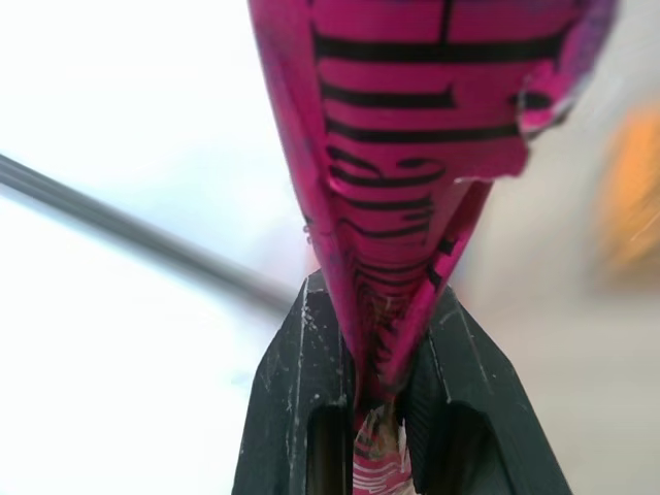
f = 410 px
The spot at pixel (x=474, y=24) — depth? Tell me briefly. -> Looking through the camera, the spot at pixel (x=474, y=24) is about 4 cm away.
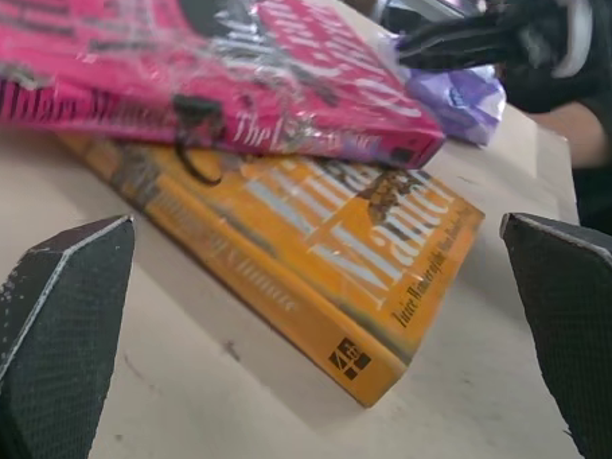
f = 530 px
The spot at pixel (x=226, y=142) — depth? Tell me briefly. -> Looking through the camera, the spot at pixel (x=226, y=142) is about 23 cm away.
